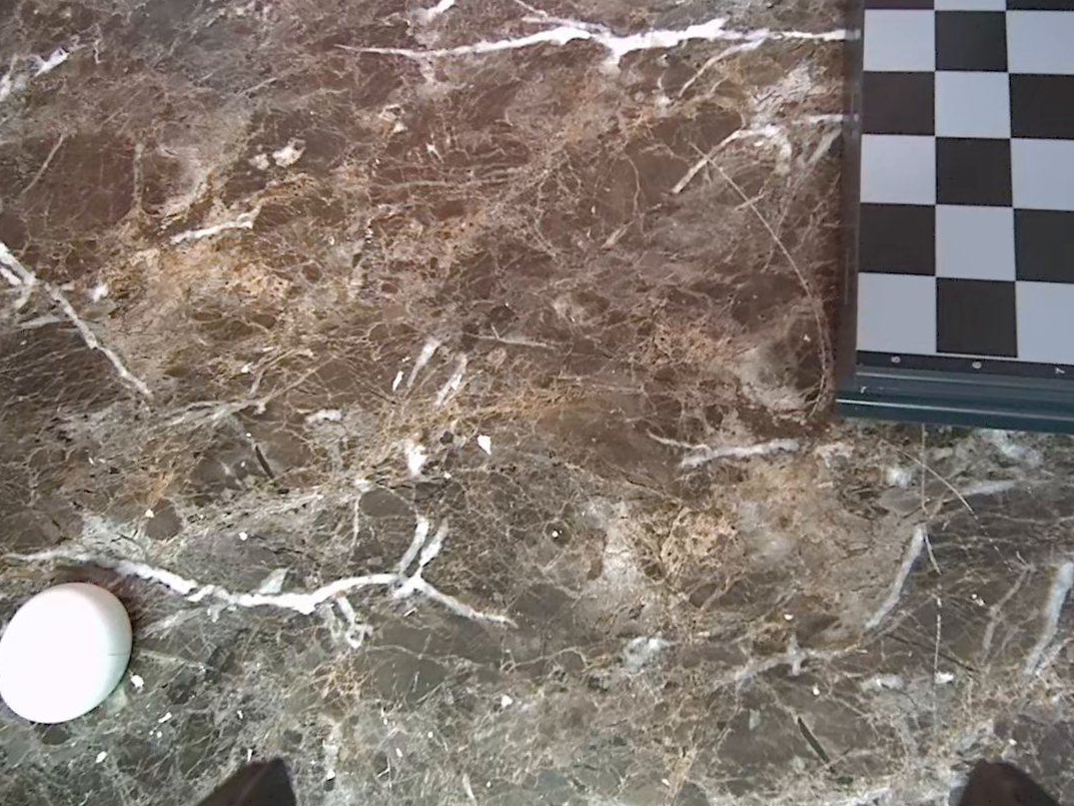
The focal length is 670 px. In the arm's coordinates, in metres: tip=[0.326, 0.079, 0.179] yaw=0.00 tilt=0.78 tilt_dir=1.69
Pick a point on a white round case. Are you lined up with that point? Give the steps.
White round case: pixel (64, 652)
Spot straight below the gripper: (670, 703)
Error right in the image ≈ -0.237 m
Error up in the image ≈ 0.020 m
Image right, in the arm's axes = (cos(yaw), sin(yaw)) = (cos(0.00), sin(0.00)) = (1.000, 0.000)
Image up, in the arm's axes = (-sin(yaw), cos(yaw)) = (0.000, 1.000)
Move = error right · image right + error up · image up = -0.237 · (1.000, 0.000) + 0.020 · (0.000, 1.000) = (-0.237, 0.020) m
Goal = tip + move = (0.326, 0.079) + (-0.237, 0.020) = (0.089, 0.099) m
Length of the move = √((-0.237)² + 0.020²) = 0.238 m
Lined up (within 0.02 m)? 0.238 ≥ 0.02, so no
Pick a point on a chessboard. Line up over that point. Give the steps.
Chessboard: pixel (1020, 104)
Spot straight below the gripper: (670, 703)
Error right in the image ≈ 0.143 m
Error up in the image ≈ 0.203 m
Image right, in the arm's axes = (cos(yaw), sin(yaw)) = (cos(0.00), sin(0.00)) = (1.000, 0.000)
Image up, in the arm's axes = (-sin(yaw), cos(yaw)) = (0.000, 1.000)
Move = error right · image right + error up · image up = 0.143 · (1.000, 0.000) + 0.203 · (0.000, 1.000) = (0.143, 0.203) m
Goal = tip + move = (0.326, 0.079) + (0.143, 0.203) = (0.469, 0.282) m
Length of the move = √(0.143² + 0.203²) = 0.248 m
Already lined up (within 0.02 m)? 0.248 ≥ 0.02, so no
